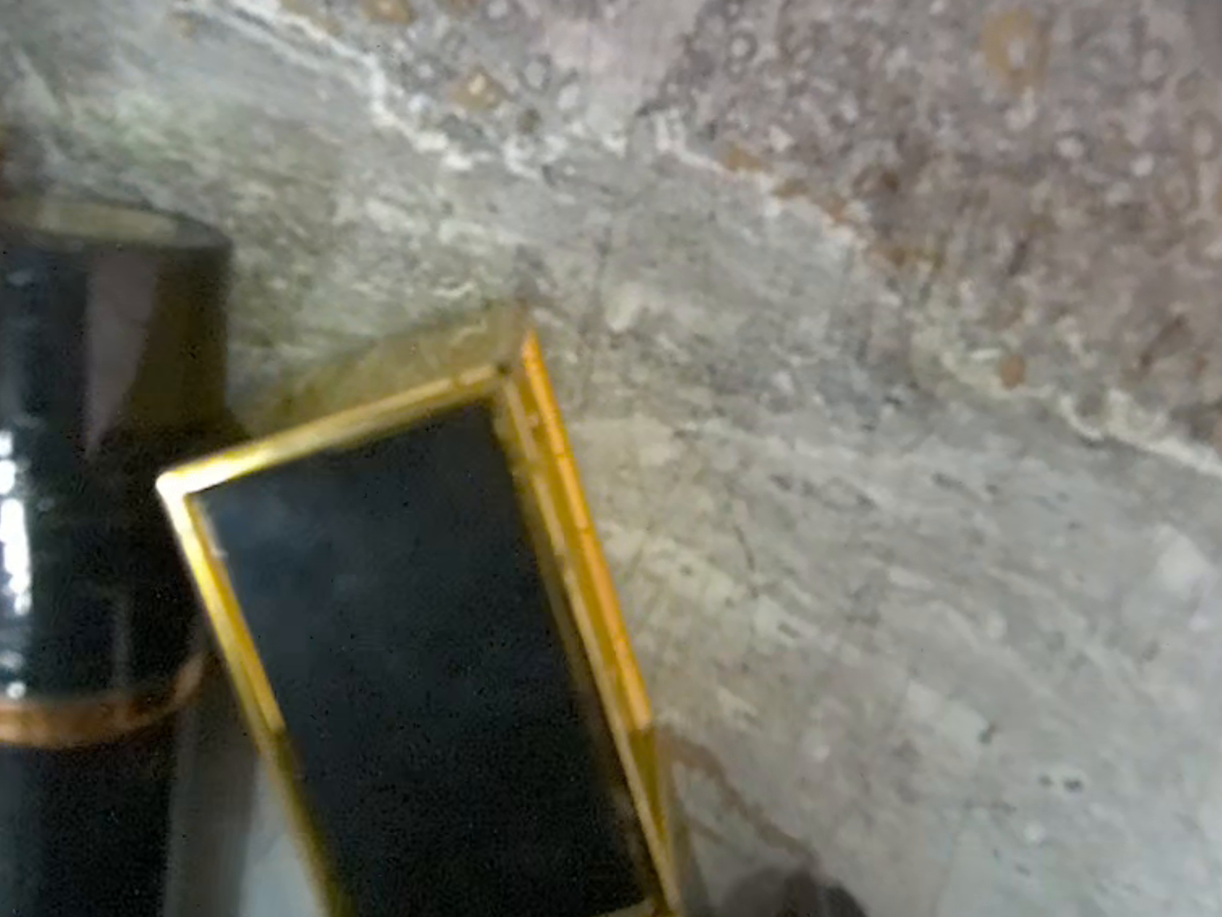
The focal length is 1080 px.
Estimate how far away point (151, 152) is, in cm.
8.5
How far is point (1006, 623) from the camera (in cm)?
9.2
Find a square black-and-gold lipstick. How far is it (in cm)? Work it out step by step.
Pixel: (393, 552)
Opposite edges: (327, 915), (673, 807)
Span in pixels = sqrt((673 - 327)**2 + (915 - 807)**2) = 362 px
Real span ~ 2.5 cm
Distance = focal length * real span / span in pixels = 1080 * 2.5 / 362 = 7.5 cm
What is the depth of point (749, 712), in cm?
9.4
